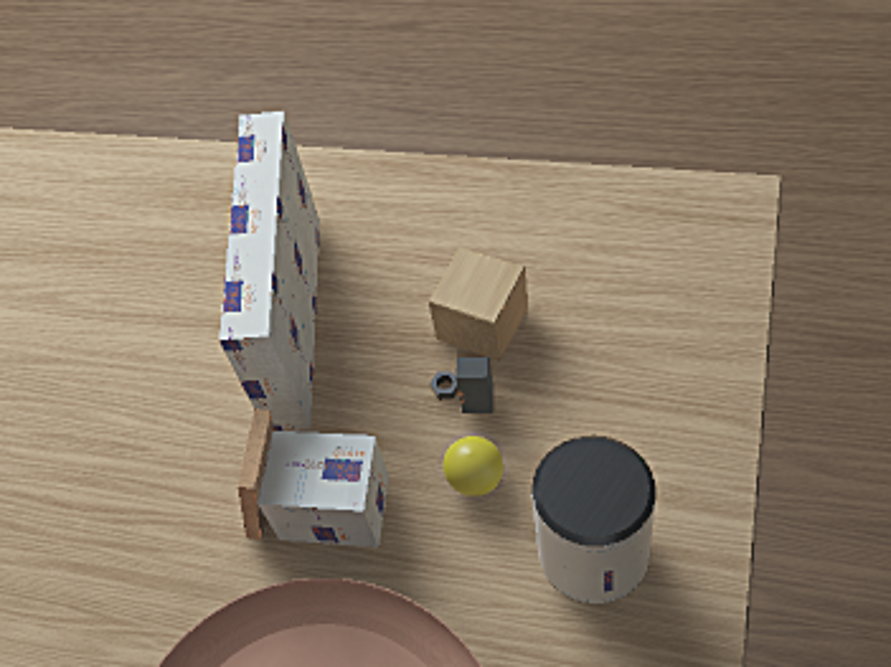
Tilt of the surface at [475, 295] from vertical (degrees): 90
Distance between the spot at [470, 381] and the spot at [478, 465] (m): 0.064
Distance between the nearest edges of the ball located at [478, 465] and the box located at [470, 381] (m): 0.033
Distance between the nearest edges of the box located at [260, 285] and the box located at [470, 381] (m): 0.117
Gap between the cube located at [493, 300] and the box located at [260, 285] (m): 0.098
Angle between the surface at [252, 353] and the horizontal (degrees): 90
